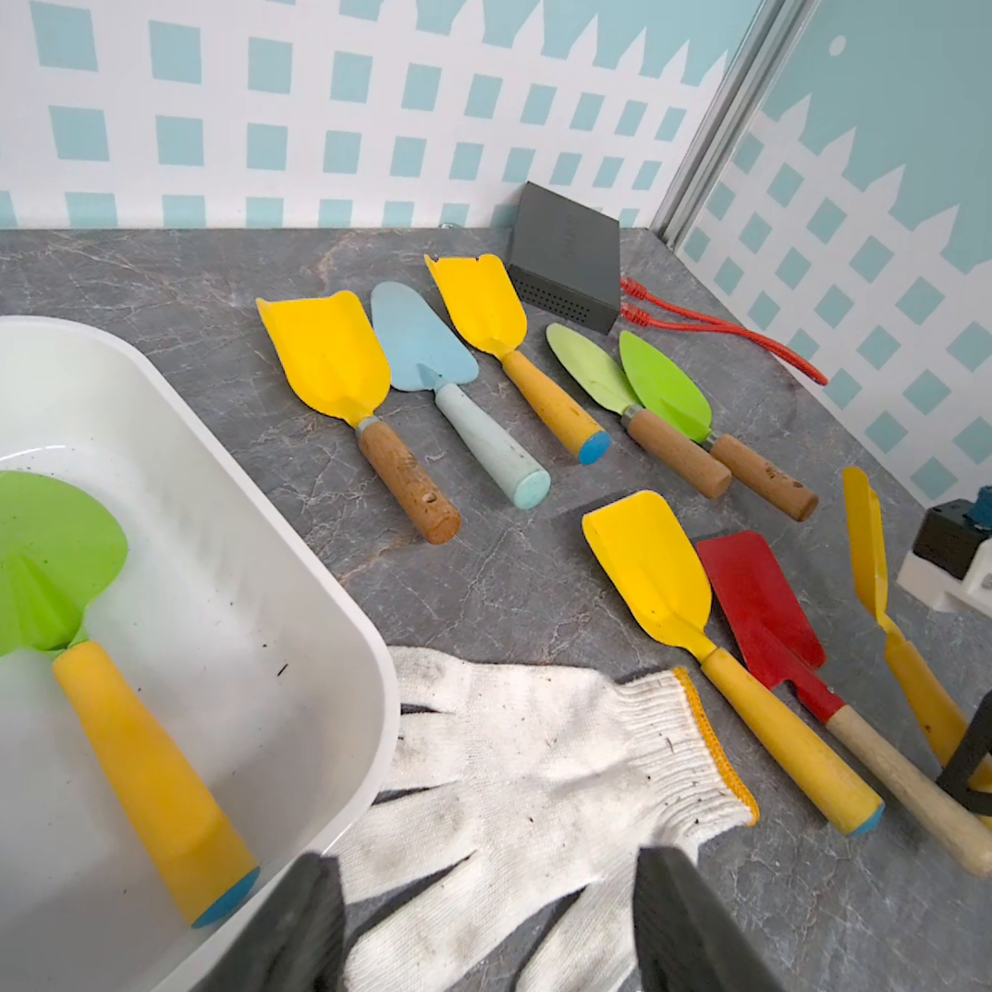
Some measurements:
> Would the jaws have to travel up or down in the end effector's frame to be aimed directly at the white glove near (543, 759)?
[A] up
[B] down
[B] down
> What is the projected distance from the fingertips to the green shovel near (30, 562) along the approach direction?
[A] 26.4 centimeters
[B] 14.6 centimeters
[B] 14.6 centimeters
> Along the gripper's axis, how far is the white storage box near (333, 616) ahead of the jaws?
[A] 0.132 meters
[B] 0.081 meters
[A] 0.132 meters
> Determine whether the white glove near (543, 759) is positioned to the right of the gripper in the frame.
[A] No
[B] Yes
[B] Yes
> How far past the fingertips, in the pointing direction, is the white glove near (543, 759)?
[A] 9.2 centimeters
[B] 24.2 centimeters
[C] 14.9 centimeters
[C] 14.9 centimeters
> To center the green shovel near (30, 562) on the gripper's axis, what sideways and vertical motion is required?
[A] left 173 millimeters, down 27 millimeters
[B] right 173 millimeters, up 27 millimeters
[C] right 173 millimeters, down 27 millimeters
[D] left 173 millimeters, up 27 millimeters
[A] left 173 millimeters, down 27 millimeters
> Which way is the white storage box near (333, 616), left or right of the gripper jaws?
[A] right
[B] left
[B] left
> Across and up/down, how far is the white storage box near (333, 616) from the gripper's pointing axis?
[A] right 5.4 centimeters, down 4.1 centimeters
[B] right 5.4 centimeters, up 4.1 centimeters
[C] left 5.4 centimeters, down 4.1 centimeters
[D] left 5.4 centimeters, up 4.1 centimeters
[C] left 5.4 centimeters, down 4.1 centimeters
